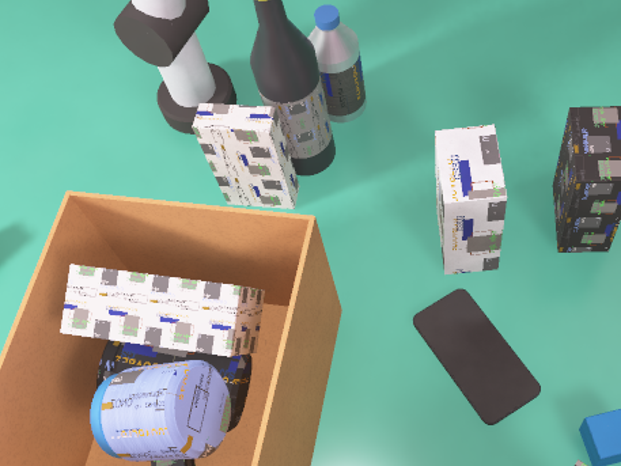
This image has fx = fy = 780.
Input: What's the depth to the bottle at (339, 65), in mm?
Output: 995
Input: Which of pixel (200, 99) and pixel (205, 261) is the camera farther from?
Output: pixel (200, 99)
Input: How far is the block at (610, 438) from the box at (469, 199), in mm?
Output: 287
